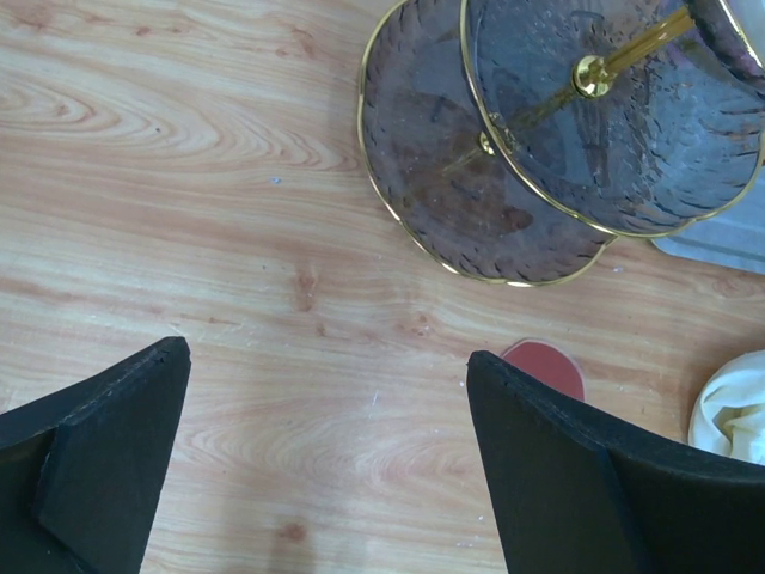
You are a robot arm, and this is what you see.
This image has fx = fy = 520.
what's the side-to-side gap from the fingers to the cream cloth at pixel (758, 423)
Report lengths in cm. Estimate: 31.4 centimeters right.
Along the gripper's pointing direction, would the cream cloth at pixel (758, 423) lie beyond a 4 centimeters advance? Write 1 for yes and 0 for no. 1
